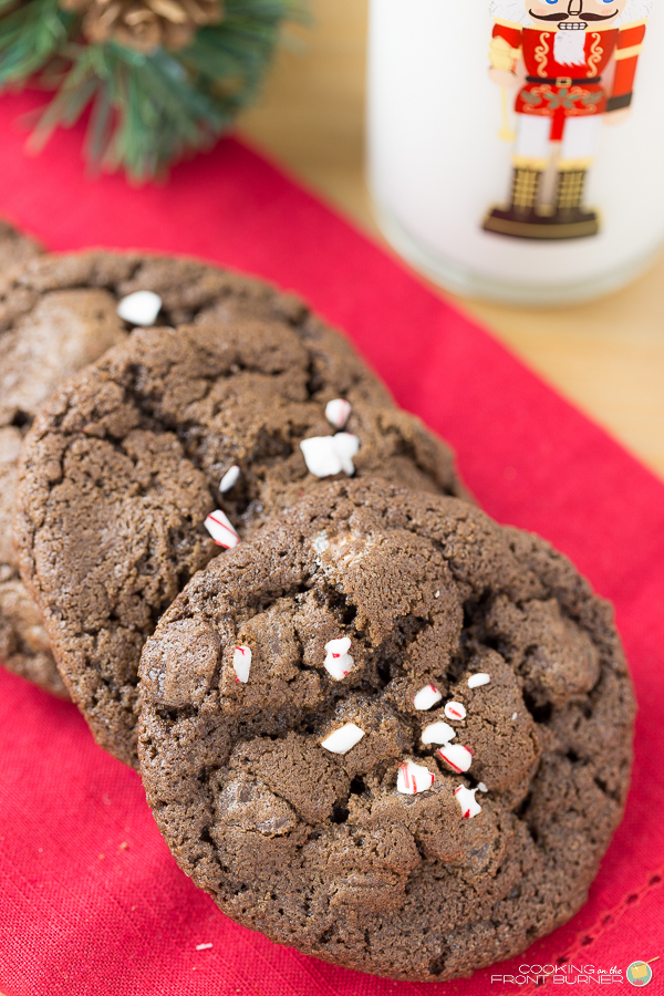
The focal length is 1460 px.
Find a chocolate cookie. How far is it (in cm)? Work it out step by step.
Location: (387, 734)
Opposite edges: (166, 614), (604, 849)
Apparent size = √((604 - 166)² + (849 - 614)²) = 497 px
Physical size ≈ 8.1 cm
Depth = focal length · physical size / apparent size = 1460 · 8.1 / 497 = 23.8 cm
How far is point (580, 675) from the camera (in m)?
0.25
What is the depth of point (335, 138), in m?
0.35
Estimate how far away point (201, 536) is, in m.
0.25
